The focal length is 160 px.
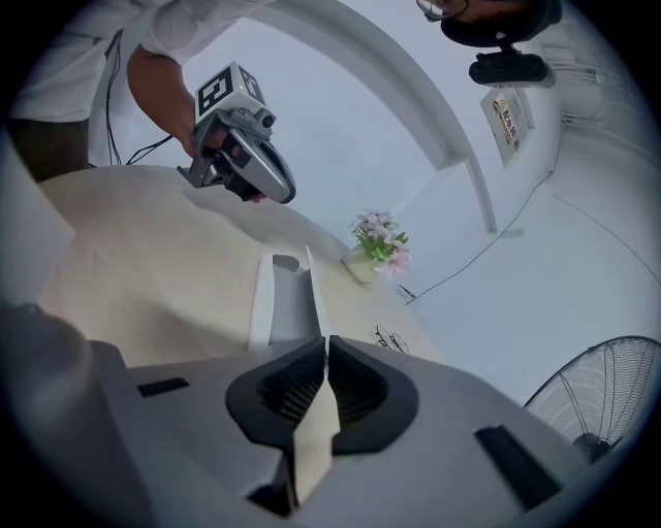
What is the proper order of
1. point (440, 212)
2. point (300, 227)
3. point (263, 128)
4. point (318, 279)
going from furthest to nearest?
point (440, 212) > point (300, 227) > point (318, 279) > point (263, 128)

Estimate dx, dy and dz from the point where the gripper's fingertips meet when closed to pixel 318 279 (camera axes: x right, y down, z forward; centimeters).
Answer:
(-1.9, -1.7, 18.4)

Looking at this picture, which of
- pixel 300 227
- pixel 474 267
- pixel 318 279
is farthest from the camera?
pixel 474 267

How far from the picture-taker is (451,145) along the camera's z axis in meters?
0.58

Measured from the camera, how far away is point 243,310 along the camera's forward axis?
14.8cm

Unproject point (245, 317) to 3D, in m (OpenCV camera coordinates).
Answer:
(-0.090, 0.058, 0.144)

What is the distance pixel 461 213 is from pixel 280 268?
0.99m

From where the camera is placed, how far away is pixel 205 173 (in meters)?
0.16

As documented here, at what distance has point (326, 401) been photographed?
12.3cm

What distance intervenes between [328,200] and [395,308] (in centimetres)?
56.1

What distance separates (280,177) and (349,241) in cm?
72.8

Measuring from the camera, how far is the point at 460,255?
907 millimetres

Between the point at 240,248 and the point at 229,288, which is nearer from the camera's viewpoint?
the point at 229,288

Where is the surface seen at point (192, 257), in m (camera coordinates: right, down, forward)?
(-0.160, -0.004, 0.144)

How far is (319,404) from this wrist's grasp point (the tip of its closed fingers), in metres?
0.08

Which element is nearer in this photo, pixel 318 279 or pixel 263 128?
pixel 263 128

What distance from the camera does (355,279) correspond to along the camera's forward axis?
0.41m

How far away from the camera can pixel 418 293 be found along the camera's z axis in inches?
42.14

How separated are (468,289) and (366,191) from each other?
0.98 m

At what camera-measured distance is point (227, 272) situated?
0.17 m

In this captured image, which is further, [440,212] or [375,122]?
[440,212]

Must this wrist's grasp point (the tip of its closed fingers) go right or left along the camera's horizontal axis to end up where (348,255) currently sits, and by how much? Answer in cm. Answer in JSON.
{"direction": "right", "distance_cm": 5.1}

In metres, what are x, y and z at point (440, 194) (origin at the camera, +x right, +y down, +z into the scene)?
(0.534, -0.330, 0.653)

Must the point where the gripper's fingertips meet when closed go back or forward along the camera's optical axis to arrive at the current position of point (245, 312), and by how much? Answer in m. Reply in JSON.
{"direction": "forward", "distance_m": 0.041}

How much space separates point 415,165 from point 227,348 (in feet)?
3.06

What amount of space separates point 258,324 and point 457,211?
1014mm

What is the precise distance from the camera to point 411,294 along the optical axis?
41.90 inches
